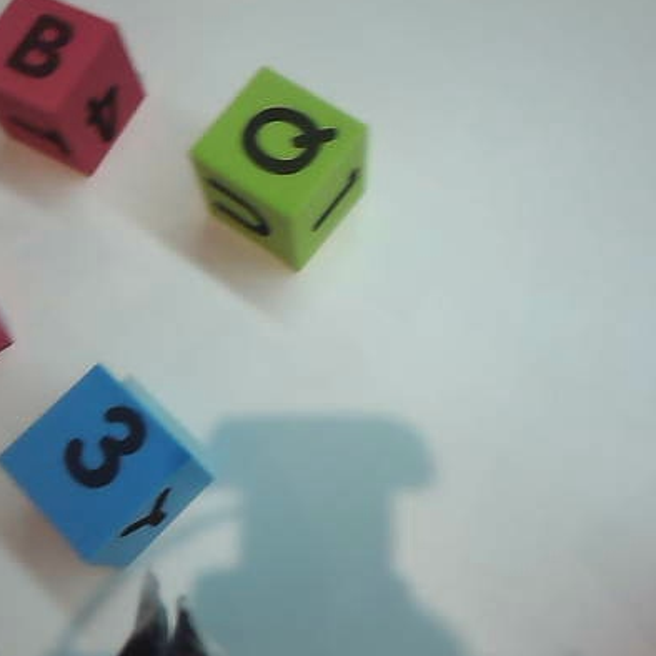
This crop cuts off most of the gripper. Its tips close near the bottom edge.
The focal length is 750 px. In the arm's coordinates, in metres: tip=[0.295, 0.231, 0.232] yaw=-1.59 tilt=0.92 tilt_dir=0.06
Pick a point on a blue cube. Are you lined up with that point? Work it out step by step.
Blue cube: at (109, 468)
Going straight down, the gripper lands at: (275, 629)
Gap right in the picture ≈ -0.055 m
Gap up in the picture ≈ 0.050 m
Picture right, in the arm's axes = (cos(yaw), sin(yaw)) = (cos(-1.59), sin(-1.59)) = (-0.019, -1.000)
Picture up, in the arm's axes = (-sin(yaw), cos(yaw)) = (1.000, -0.019)
Move = gap right * picture right + gap up * picture up = -0.055 * (-0.019, -1.000) + 0.050 * (1.000, -0.019) = (0.051, 0.054) m
New position = tip + move = (0.295, 0.231) + (0.051, 0.054) = (0.346, 0.285) m
Length of the move = sqrt(0.051^2 + 0.054^2) = 0.074 m
Lined up (within 0.02 m)? 0.074 >= 0.02, so no
